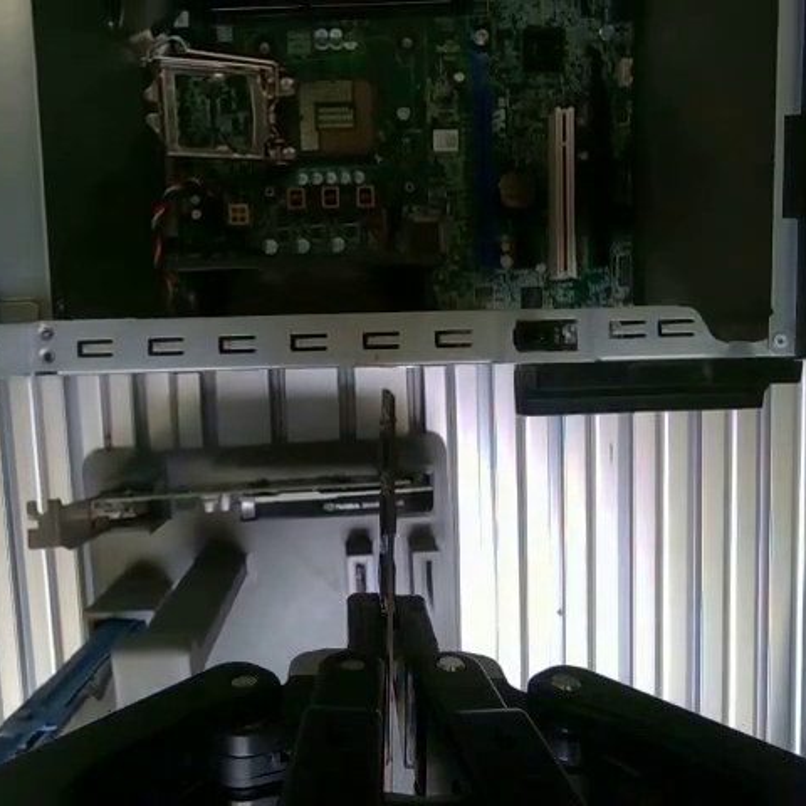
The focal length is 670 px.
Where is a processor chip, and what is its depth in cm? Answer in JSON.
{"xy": [336, 109], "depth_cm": 34.9}
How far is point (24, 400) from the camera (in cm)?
37.4
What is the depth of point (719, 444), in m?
0.376
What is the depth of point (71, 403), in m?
0.374
